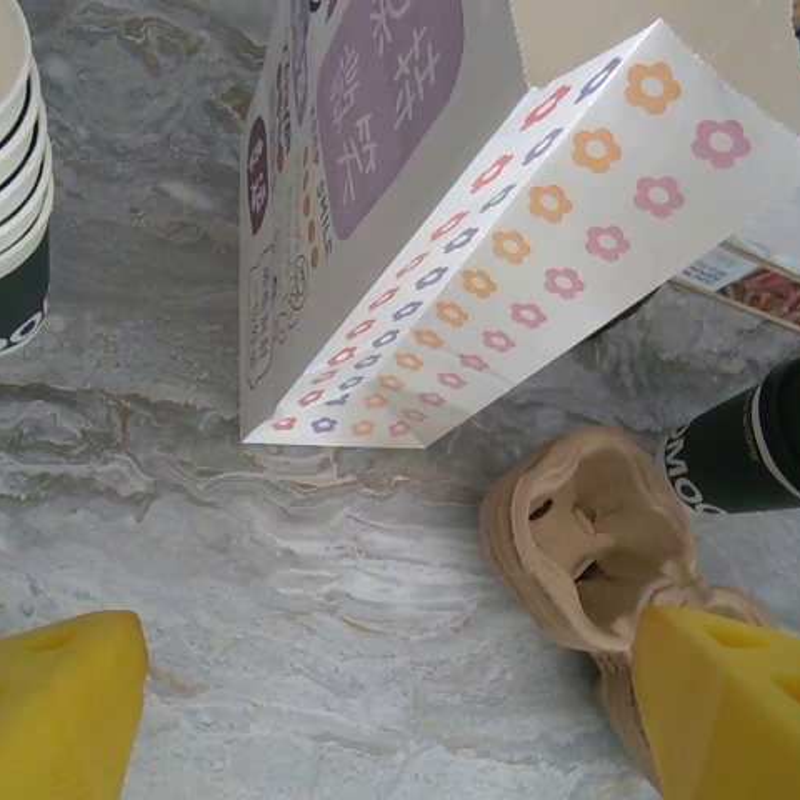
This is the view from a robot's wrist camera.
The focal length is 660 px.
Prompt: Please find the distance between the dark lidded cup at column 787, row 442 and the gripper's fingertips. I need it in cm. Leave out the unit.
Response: 34.1

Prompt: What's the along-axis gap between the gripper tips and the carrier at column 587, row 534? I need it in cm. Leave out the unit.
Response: 24.7

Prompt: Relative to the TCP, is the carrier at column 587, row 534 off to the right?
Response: yes

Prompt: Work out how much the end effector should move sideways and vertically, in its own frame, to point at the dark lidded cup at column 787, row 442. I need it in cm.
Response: right: 21.8, down: 10.0

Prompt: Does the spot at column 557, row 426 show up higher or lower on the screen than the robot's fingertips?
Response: higher

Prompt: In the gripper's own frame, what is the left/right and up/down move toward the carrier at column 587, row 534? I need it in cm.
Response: right: 11.9, down: 16.5

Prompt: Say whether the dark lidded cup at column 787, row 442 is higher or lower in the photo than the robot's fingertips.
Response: higher

